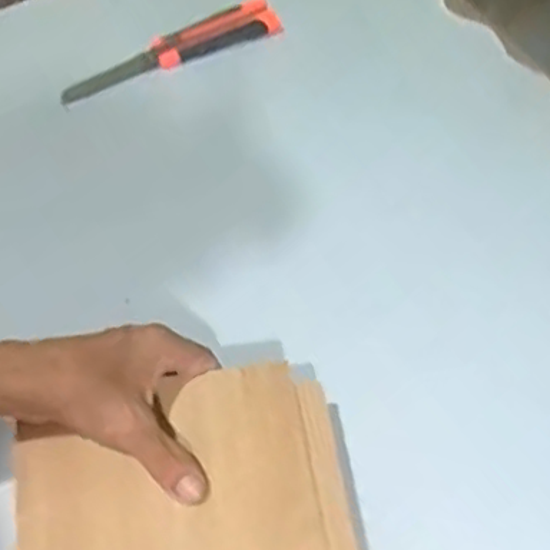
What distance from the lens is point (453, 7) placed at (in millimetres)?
822

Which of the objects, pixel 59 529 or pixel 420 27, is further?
pixel 420 27

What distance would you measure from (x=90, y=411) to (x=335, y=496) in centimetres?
15.4

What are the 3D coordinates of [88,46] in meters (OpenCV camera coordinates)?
(-0.170, -0.206, 0.738)

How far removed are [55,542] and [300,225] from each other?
12.67 inches

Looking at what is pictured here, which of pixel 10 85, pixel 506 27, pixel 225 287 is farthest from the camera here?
pixel 506 27

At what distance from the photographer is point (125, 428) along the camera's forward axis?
17.34 inches

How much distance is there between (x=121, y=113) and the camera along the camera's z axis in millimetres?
714

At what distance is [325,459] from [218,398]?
0.075 m

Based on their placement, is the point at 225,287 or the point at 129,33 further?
the point at 129,33

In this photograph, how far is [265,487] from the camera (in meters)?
0.469

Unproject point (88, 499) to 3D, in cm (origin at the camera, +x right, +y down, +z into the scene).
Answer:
(-11.0, 13.2, 46.4)

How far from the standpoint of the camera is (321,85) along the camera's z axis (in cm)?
74.4

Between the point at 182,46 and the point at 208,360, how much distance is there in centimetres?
37.1

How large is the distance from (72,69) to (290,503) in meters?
0.451

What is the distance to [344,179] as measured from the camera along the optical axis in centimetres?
68.4

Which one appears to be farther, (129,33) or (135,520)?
(129,33)

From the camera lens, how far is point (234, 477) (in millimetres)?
471

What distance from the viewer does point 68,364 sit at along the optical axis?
16.94 inches

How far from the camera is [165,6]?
76.9 centimetres

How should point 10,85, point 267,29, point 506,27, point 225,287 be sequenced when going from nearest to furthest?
point 225,287 < point 10,85 < point 267,29 < point 506,27

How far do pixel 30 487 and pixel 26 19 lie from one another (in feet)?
1.543

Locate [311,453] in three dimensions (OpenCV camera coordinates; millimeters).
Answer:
(22, 107, 481)
